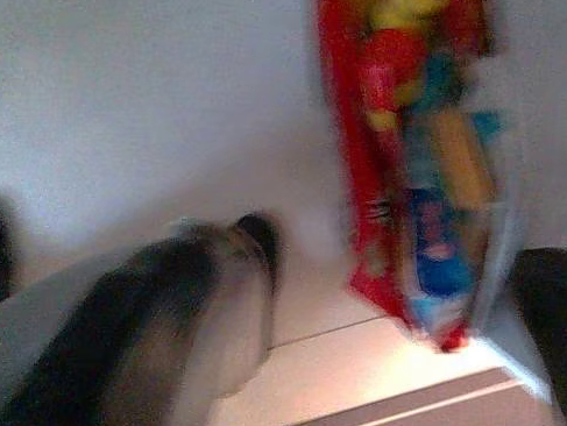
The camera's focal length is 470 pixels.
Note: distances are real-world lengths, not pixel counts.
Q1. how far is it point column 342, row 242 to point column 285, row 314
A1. 12.7 centimetres.

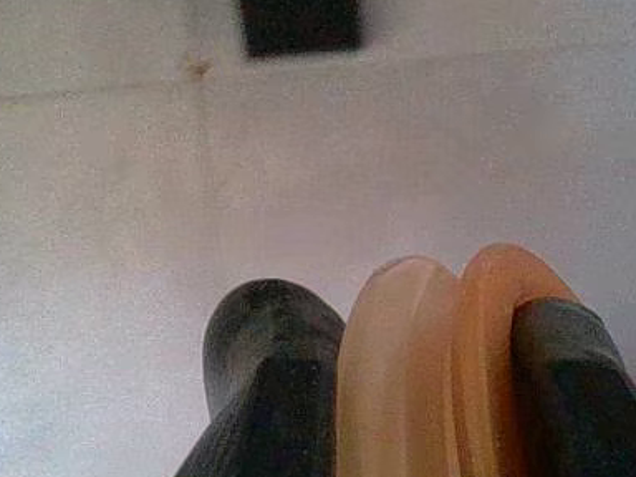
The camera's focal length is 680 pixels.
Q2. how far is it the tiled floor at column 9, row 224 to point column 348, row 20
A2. 39.3 centimetres.

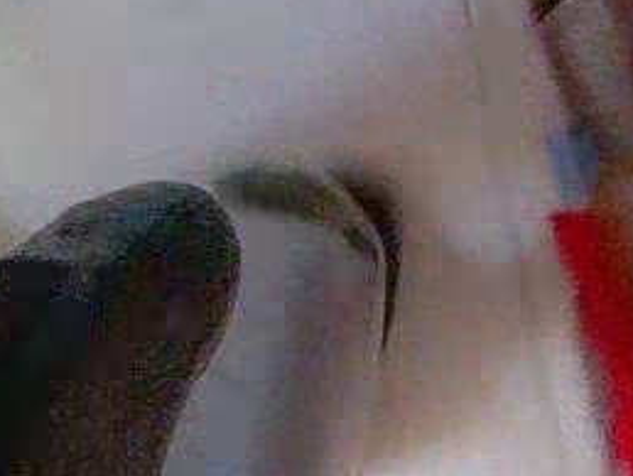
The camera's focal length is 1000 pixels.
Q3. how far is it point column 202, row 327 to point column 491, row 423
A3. 57.4 centimetres.

